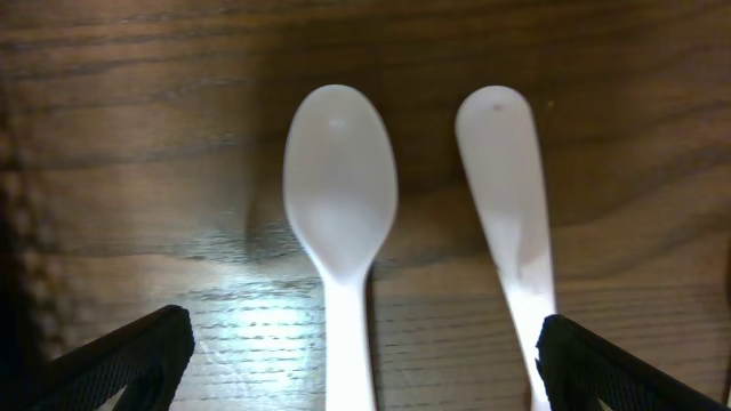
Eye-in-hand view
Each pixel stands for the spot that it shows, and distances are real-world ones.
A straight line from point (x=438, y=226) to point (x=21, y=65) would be 137 millimeters long.
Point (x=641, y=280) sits 124 millimeters from the camera.
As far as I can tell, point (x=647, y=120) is 113 millimeters from the camera.
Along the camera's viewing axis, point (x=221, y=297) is 127 millimeters out.
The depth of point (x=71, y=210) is 121 millimeters.
